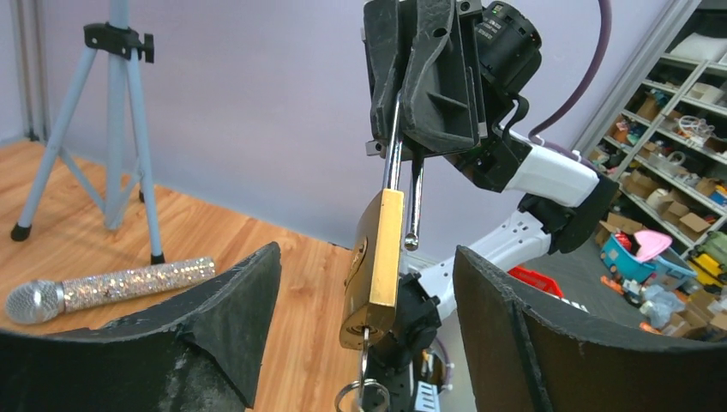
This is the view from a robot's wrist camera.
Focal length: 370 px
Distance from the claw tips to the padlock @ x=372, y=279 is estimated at 2.7cm.
